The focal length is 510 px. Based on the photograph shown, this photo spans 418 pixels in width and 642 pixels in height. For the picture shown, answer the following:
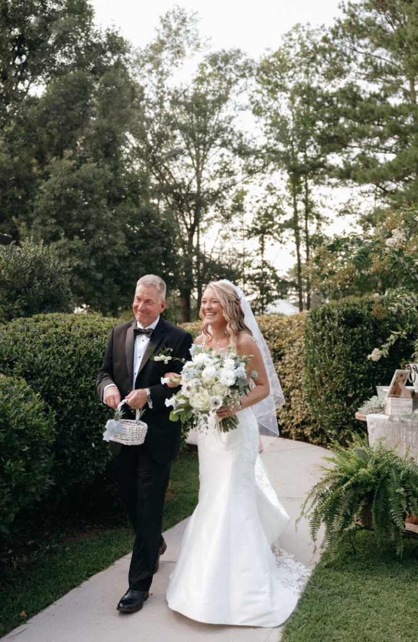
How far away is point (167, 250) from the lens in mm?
25953

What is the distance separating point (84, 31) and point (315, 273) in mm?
23007

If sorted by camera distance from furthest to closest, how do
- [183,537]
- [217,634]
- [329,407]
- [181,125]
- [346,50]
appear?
[181,125] → [346,50] → [329,407] → [183,537] → [217,634]

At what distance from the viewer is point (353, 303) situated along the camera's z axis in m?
7.68

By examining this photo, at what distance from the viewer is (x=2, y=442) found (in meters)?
3.59

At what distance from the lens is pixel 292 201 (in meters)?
33.1

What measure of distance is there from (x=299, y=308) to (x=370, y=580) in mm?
30175

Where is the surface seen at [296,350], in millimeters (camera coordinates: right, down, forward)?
(1506, 511, 8711)

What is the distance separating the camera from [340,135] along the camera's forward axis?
63.0 ft

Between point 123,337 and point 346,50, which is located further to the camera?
point 346,50

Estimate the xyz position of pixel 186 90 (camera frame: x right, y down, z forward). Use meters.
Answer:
(-1.42, -14.47, 31.89)

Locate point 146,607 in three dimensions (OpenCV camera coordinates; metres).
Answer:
(-0.43, 1.98, 3.52)

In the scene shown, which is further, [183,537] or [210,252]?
[210,252]

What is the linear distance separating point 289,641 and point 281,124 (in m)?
32.6

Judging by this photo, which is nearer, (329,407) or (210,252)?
(329,407)

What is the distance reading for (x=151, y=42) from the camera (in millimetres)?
32625

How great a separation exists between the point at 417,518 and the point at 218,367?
2.75 meters

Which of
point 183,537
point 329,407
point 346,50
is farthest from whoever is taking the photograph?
point 346,50

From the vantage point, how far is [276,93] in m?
33.3

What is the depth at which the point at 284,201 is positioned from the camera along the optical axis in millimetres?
33219

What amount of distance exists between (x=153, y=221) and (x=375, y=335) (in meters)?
19.2

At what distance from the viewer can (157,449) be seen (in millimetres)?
3643

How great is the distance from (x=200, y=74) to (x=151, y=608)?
34.9m
